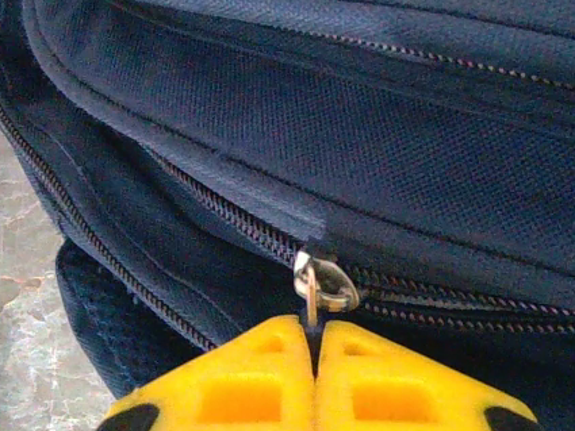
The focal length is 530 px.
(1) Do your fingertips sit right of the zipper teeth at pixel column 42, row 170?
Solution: Yes
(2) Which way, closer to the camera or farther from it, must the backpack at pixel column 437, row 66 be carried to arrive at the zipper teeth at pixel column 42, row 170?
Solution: farther
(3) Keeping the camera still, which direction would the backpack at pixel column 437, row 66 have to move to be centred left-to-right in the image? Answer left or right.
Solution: left
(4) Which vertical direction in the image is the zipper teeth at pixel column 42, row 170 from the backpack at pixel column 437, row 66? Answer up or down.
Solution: down
